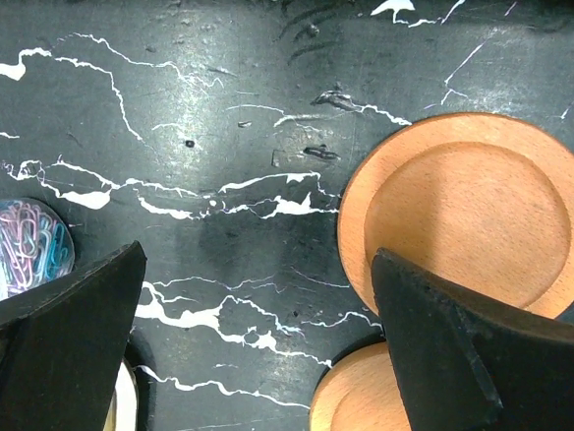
Question: How far do I shift left or right to line up with the light wooden coaster @ column 469, row 194?
Answer: right 0.078 meters

Question: How far off is the light wooden coaster @ column 469, row 194 from whoever took this picture?
Answer: 0.140 meters

